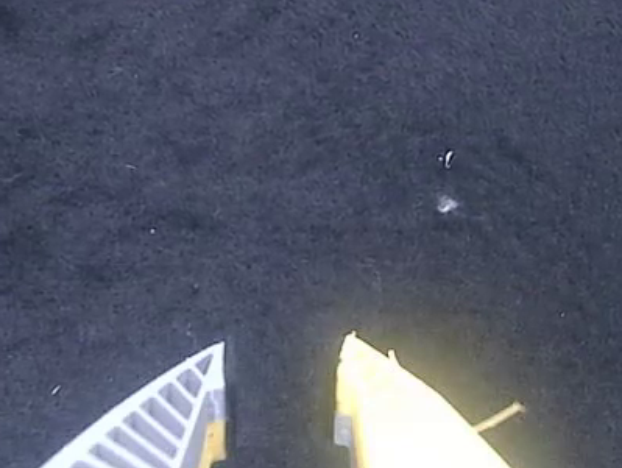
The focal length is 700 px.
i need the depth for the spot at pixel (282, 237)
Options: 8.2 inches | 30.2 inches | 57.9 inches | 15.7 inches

8.2 inches

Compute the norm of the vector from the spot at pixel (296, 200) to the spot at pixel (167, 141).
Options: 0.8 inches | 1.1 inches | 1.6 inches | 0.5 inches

1.6 inches

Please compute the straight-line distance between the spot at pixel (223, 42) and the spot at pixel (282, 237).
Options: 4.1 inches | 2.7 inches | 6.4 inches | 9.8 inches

2.7 inches

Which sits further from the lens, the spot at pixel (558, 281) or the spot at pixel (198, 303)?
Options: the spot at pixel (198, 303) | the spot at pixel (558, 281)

the spot at pixel (558, 281)

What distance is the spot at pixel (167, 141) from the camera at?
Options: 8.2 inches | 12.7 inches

8.2 inches

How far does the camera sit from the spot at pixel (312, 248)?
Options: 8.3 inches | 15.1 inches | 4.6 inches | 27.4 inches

8.3 inches

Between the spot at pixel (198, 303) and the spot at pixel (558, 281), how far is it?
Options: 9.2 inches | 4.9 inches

4.9 inches

